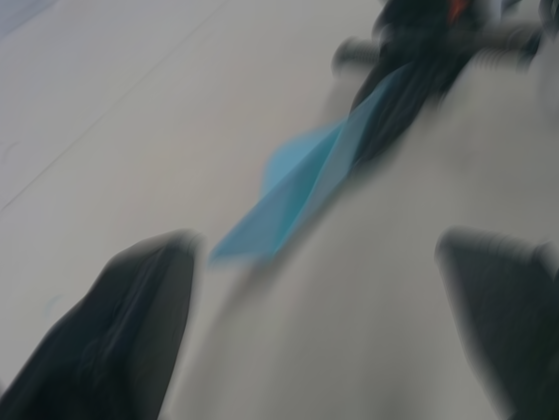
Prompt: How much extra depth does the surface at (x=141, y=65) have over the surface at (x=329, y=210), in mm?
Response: 148 millimeters

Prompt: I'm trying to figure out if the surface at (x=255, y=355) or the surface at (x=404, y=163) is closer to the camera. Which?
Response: the surface at (x=255, y=355)

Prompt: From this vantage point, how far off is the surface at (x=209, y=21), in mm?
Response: 393 millimeters

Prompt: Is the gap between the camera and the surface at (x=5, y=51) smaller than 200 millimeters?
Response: no

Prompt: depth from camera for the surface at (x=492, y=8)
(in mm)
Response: 204 millimeters

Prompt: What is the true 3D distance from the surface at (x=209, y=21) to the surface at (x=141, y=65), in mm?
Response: 88 millimeters

